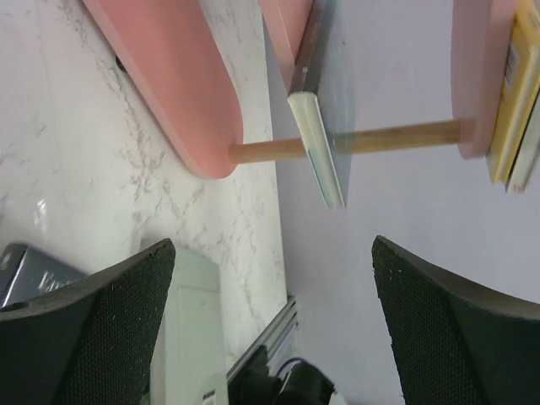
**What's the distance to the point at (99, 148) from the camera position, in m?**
approximately 0.329 m

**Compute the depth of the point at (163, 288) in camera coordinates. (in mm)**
approximately 136 mm

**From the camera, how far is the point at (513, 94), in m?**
approximately 0.252 m

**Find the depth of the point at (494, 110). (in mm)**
approximately 285 mm

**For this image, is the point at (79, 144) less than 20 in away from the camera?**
yes

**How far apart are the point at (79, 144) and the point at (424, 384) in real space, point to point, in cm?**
approximately 33.1 cm

